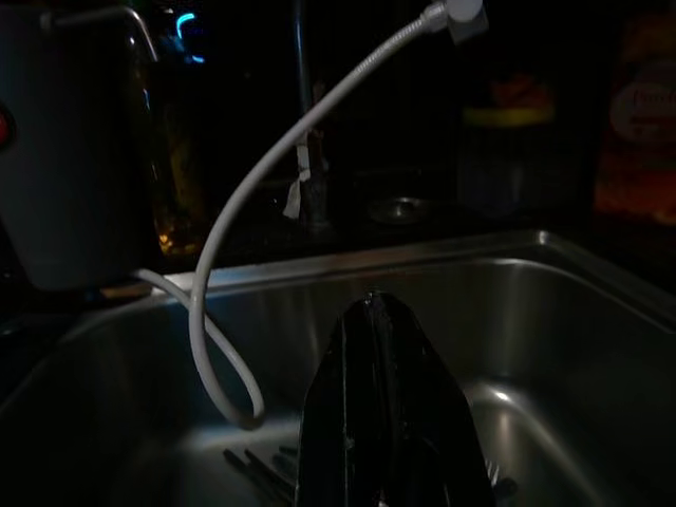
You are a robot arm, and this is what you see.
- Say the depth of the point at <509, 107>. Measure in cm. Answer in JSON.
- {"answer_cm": 44.7}
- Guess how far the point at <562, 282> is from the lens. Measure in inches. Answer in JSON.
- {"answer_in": 16.1}
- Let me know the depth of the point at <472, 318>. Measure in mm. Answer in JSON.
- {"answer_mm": 453}
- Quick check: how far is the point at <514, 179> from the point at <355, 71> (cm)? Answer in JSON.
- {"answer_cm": 23.6}
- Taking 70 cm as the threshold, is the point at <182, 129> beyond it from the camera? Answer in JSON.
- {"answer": false}
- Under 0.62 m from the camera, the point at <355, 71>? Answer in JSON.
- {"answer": true}
